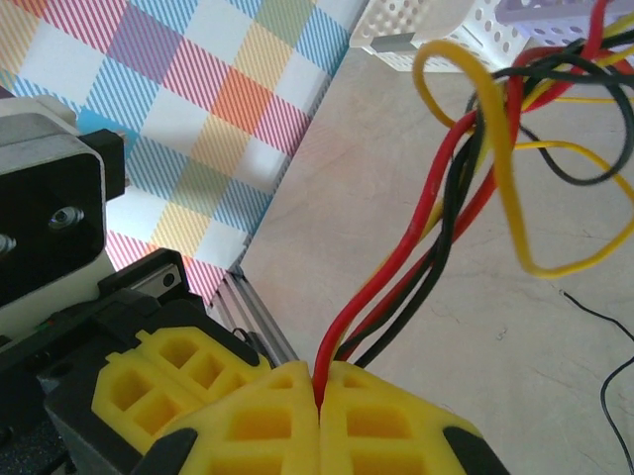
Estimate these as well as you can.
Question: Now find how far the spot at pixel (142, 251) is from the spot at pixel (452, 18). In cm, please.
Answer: 61

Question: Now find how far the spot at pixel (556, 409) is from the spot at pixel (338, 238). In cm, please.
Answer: 31

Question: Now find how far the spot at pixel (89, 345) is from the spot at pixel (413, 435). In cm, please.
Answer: 11

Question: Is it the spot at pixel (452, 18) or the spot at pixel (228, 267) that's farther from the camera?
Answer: spot at pixel (228, 267)

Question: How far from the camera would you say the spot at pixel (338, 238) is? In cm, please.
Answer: 51

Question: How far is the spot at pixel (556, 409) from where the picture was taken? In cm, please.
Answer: 24

